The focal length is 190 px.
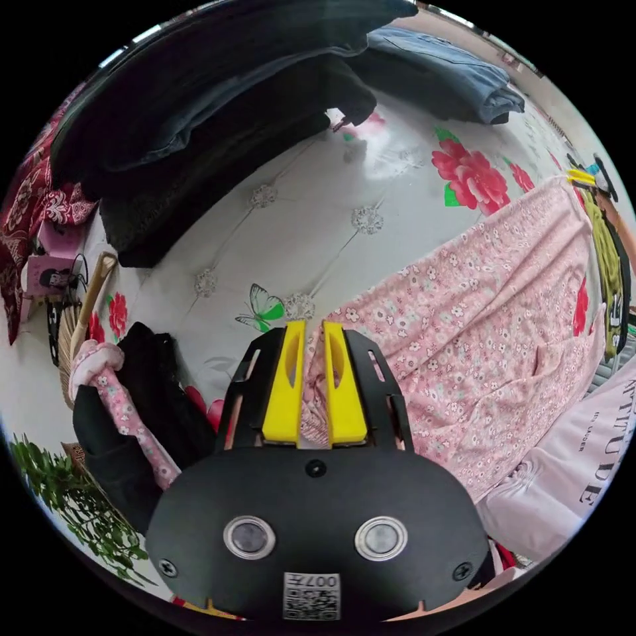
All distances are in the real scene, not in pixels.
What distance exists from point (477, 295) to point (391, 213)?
121 mm

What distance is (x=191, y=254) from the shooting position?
0.173 metres

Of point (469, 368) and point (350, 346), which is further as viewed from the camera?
point (469, 368)

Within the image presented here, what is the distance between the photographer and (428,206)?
6.14 inches

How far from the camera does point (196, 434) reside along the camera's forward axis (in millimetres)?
165

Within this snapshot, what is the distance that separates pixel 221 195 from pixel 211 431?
0.918ft

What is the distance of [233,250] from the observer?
17.0 cm

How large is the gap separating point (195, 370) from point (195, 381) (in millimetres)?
15

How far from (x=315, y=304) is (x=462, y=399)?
19.1 centimetres

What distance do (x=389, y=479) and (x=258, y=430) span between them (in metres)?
0.049

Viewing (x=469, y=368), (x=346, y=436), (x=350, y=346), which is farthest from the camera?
(x=469, y=368)

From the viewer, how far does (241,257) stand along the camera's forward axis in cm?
17.0

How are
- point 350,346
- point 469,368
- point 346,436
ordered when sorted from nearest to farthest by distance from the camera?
point 346,436
point 350,346
point 469,368

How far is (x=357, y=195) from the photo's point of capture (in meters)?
0.160

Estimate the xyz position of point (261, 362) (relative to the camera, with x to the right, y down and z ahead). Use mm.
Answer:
(-29, 19, 87)

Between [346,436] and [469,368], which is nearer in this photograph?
[346,436]

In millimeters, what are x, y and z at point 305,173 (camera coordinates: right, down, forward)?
(-17, -159, 160)

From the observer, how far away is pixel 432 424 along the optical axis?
15.6 centimetres

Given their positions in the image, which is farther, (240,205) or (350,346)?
(240,205)

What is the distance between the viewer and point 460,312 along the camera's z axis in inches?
5.90

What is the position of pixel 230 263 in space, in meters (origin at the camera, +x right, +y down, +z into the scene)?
(-0.094, -0.061, 0.171)

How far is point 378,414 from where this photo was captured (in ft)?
0.220

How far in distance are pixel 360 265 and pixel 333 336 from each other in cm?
8.9
